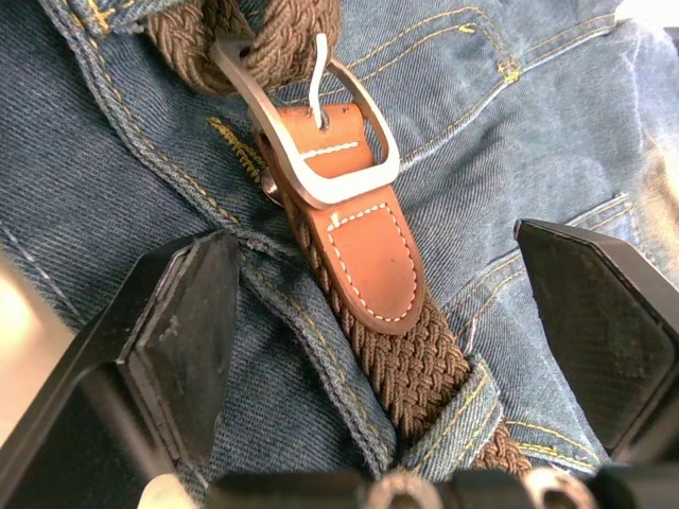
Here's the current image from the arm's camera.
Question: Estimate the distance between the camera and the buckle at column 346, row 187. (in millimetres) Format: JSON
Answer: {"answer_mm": 96}

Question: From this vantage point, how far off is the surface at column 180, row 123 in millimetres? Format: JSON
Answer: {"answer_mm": 102}

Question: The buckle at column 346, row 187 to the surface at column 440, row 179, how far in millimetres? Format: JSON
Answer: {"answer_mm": 66}

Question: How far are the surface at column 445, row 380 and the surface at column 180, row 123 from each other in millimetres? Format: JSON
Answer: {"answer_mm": 90}

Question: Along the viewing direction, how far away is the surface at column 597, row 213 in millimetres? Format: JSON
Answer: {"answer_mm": 223}

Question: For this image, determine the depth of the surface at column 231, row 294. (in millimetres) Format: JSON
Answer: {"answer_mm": 88}

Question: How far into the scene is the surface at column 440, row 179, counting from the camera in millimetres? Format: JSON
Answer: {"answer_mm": 151}

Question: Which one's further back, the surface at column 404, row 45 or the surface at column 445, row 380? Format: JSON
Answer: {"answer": "surface at column 404, row 45"}

